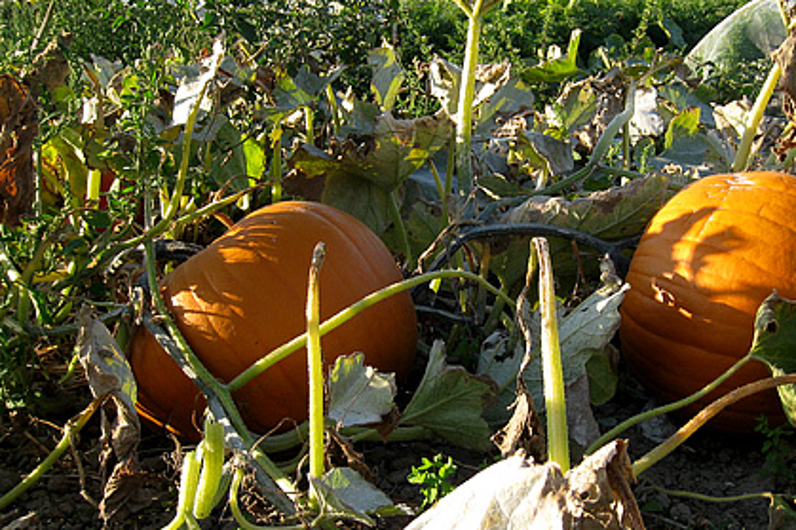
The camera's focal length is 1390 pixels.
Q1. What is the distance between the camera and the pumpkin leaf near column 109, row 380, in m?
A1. 1.380 meters, roughly.

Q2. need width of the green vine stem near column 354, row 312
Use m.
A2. About 0.012 meters across.

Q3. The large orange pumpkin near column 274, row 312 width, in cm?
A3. That'd be about 31.3 centimeters.

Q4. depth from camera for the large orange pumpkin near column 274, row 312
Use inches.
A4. The camera is 60.3 inches from the large orange pumpkin near column 274, row 312.

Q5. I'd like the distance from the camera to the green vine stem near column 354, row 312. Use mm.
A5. I'd estimate 1380 millimeters.

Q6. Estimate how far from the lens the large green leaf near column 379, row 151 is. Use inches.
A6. 67.7 inches or so.

